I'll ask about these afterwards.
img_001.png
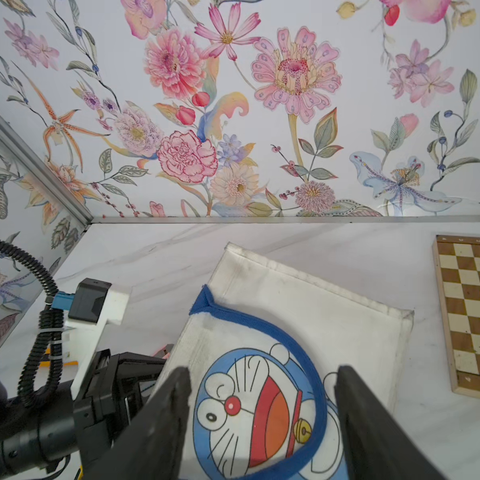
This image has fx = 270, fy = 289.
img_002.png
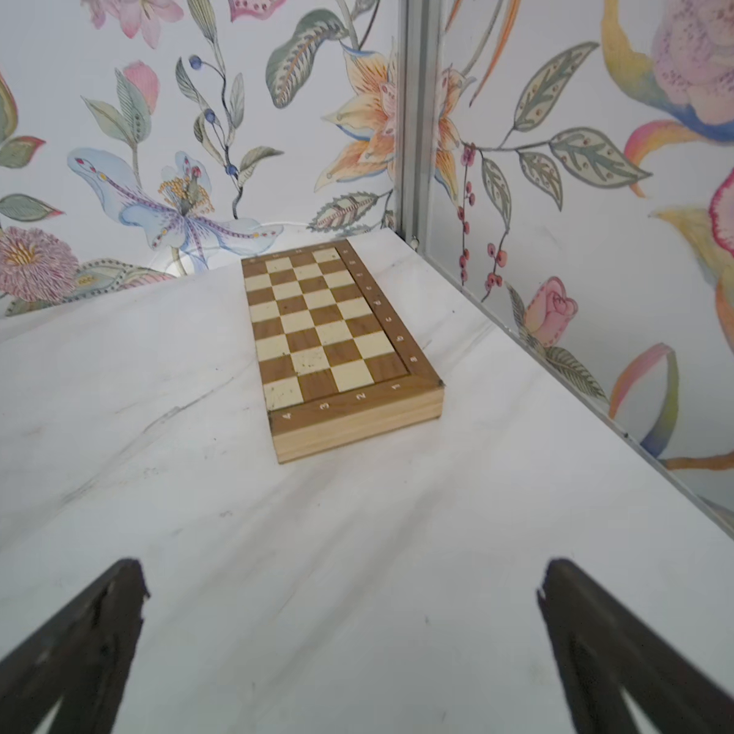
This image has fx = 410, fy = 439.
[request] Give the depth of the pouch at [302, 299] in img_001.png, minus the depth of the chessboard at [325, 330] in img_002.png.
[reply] -0.071 m
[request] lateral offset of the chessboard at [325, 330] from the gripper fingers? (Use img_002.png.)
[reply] Left: 0.016 m
